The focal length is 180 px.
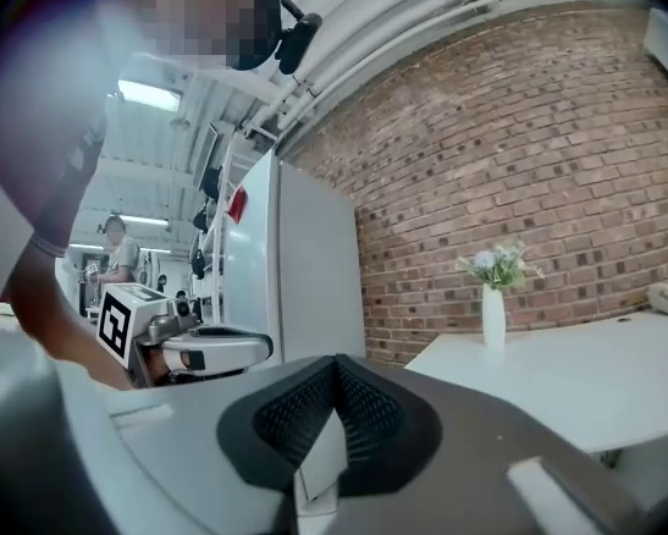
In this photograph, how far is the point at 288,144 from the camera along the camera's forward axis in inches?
70.02

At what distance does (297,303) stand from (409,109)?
4.021 ft

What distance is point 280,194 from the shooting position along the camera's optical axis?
646 millimetres

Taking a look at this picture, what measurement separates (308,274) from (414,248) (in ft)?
1.695

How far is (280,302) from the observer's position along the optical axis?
590 millimetres

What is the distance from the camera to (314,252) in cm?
74.0

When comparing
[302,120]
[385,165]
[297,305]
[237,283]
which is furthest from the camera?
[302,120]

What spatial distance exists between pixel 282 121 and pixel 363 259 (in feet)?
4.833

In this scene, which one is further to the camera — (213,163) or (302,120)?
(213,163)

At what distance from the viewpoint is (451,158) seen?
702 millimetres

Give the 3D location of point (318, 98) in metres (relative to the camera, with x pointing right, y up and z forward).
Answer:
(-0.130, 1.350, 1.158)

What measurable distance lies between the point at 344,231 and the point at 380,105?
94.6cm

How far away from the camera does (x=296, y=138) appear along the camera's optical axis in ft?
5.581

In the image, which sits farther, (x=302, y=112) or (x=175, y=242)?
(x=175, y=242)

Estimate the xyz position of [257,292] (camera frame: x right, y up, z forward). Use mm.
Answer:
(-261, -85, 595)

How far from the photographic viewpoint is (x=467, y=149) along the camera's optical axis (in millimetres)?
645

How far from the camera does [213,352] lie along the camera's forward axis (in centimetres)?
13.7

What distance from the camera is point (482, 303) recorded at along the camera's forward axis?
19.39 inches

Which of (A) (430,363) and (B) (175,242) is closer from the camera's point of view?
(A) (430,363)

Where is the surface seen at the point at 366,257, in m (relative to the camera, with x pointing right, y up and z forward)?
(0.187, 0.059, 1.032)

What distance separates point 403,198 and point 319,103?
1173 mm

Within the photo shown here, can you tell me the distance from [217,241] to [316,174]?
93.0cm

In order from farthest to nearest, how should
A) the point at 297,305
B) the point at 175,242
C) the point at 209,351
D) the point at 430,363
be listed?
the point at 175,242 → the point at 297,305 → the point at 430,363 → the point at 209,351
